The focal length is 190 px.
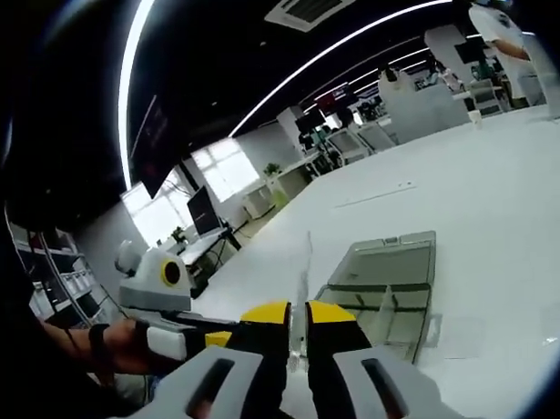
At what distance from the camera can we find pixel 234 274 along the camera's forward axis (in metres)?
0.66

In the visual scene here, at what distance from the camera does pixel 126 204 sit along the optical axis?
11.729 ft

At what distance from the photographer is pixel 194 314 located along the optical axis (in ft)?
0.58

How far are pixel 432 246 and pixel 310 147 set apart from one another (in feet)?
15.66

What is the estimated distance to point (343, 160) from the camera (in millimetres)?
2541

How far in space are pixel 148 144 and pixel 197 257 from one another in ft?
2.19

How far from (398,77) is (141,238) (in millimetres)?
5564

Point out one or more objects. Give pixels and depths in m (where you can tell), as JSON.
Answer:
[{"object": "thin clear divider", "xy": [305, 276]}, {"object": "white table", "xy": [494, 194]}, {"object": "fixture", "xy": [394, 242], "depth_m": 0.285}]

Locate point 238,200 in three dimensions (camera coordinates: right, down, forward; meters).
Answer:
(-1.180, -0.260, 5.351)

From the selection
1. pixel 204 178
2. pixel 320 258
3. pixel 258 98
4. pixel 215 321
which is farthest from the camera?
pixel 204 178

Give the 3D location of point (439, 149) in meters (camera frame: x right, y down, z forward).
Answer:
(0.625, -0.249, 0.542)

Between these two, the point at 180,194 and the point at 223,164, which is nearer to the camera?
the point at 180,194

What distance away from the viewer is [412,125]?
86.2 centimetres

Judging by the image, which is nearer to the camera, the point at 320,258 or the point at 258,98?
the point at 320,258

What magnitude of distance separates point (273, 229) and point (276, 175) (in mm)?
3823

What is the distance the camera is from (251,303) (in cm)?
42.8

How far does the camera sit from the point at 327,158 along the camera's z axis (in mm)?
4430

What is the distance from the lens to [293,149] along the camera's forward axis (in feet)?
20.27
